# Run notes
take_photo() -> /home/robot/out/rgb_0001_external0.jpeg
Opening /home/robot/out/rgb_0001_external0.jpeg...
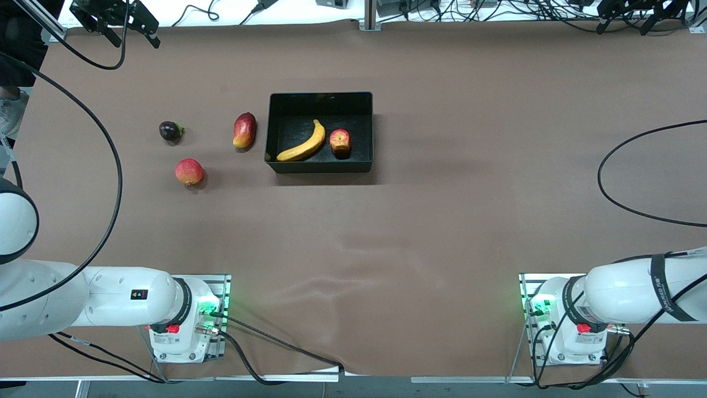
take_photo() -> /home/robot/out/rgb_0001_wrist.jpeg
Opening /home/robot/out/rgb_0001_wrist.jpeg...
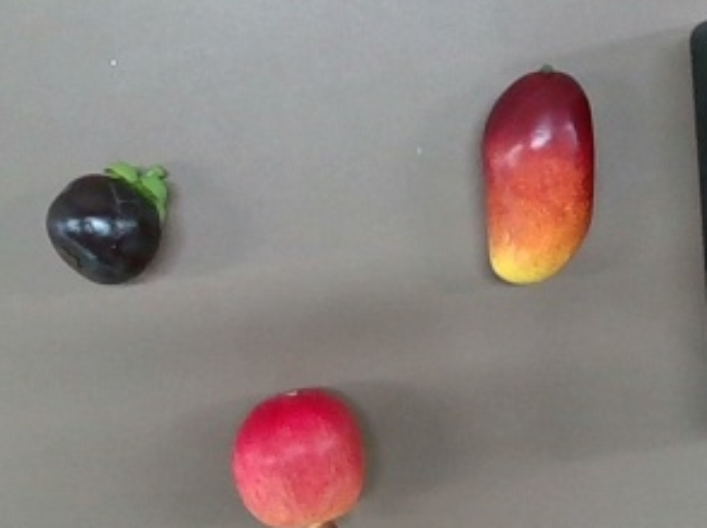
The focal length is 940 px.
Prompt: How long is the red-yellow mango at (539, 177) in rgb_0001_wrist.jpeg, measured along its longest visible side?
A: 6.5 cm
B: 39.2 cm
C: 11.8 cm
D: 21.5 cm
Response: C

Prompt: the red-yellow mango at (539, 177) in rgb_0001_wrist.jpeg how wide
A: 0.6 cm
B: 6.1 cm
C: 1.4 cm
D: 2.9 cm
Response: B

